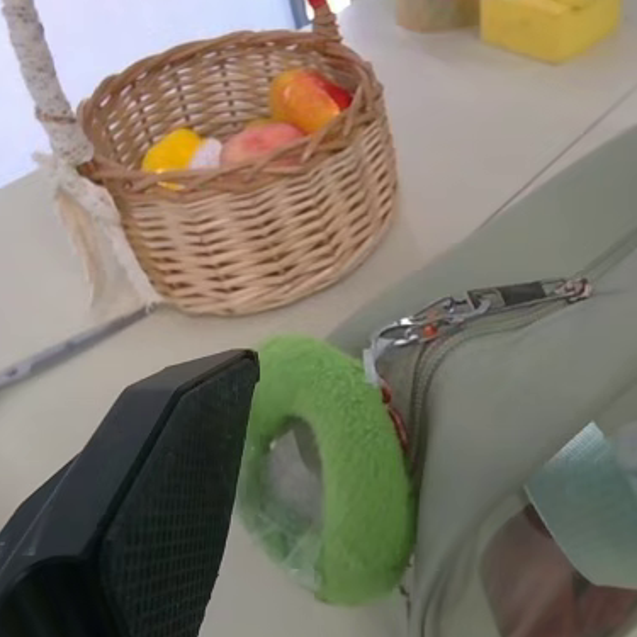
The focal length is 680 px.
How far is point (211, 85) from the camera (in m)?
0.49
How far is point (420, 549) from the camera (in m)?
0.16
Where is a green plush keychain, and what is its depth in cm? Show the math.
Pixel: (333, 466)
Edge pixels: (316, 596), (345, 353)
Apparent size = √((345 − 316)² + (596 − 353)²) = 245 px
Real size ≈ 5.7 cm
Distance = focal length × real size / apparent size = 680 × 5.7 / 245 = 15.8 cm
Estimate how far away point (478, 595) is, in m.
0.17
